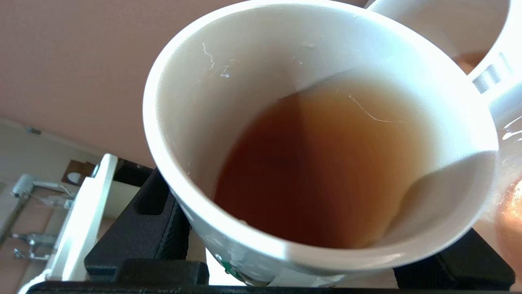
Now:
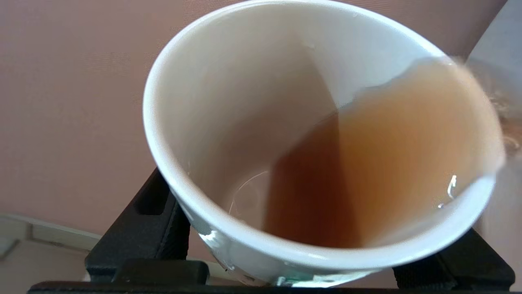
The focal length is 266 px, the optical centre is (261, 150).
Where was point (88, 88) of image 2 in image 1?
out of view
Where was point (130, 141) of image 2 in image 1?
[72, 35]
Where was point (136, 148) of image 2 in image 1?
[78, 43]
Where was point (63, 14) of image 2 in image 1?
out of view
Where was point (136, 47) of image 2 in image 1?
out of view
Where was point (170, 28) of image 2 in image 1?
out of view
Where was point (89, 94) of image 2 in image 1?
out of view
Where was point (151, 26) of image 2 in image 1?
out of view
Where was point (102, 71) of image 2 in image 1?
out of view
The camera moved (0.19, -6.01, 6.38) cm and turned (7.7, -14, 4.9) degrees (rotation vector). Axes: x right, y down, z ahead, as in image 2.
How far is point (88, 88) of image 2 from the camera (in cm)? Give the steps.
Match in image 1: out of view, so can't triangulate
Depth by eye ≈ 25.6 cm
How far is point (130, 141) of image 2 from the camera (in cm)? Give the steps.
Match in image 1: (72, 35)
Lens distortion: small
Without the rotation = (72, 35) rotated by (-7.7, 14, -4.9) degrees = (156, 98)
Shift in y = 98 - 141 = -43 px
Pixels from centre = 98 - 150 = -52 px
Depth = (focal length × move down - pixels from centre × move ahead) / shift = (266 × (-6.01) - (-52) × 6.38) / (-43) = (-1598.66 - (-331.76)) / (-43) = -1266.9 / (-43) = 29.5 cm
